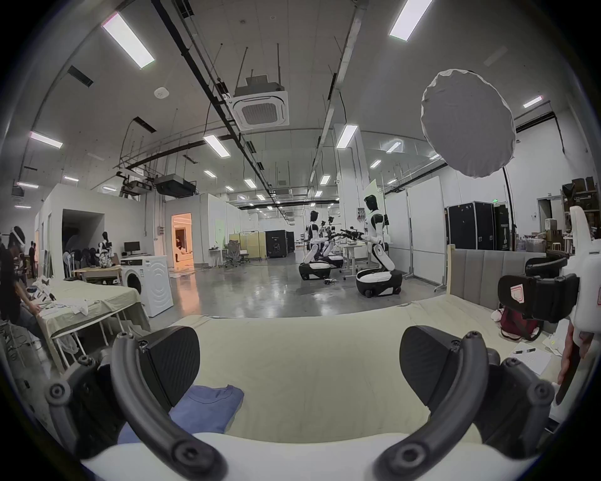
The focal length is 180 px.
Report the depth value at the washing machine located at (149, 283).
~1.83 m
Distance of the surface at (179, 302) from the lens?
~2.57 m
how far away is the surface at (310, 140) from the camera in this shot
~6.69 m
Which is more close to camera, the surface at (282, 307) or the surface at (293, 121)?
The surface at (282, 307)
depth from camera for the surface at (176, 115)
~3.73 m
Give me the range from the camera to the surface at (199, 110).
~3.84 m
